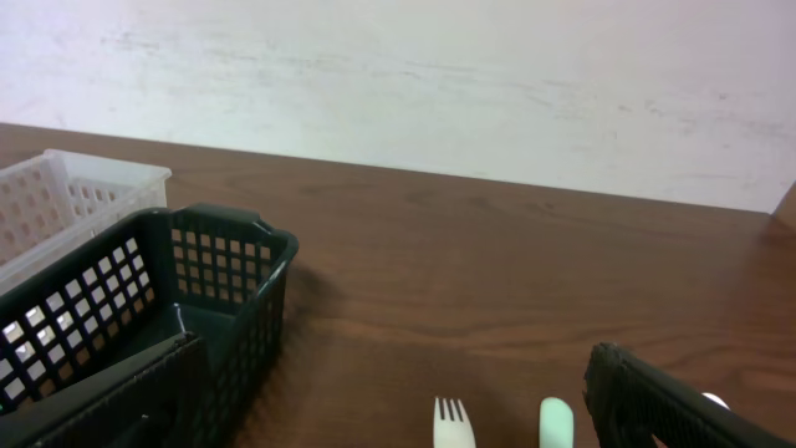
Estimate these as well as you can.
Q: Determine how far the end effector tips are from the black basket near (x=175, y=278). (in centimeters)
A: 28.9 centimeters
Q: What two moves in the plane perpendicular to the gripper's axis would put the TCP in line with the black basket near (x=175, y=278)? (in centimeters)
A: 17.7 centimeters to the left, 10.4 centimeters down
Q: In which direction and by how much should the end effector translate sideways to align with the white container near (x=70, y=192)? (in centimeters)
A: 28.7 centimeters to the left
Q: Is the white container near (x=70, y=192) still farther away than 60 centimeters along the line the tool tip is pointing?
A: no
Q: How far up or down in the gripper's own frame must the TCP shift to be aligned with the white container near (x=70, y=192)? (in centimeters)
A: 5.1 centimeters down
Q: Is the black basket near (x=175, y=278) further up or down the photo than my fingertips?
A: up
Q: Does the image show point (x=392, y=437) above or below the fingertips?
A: below
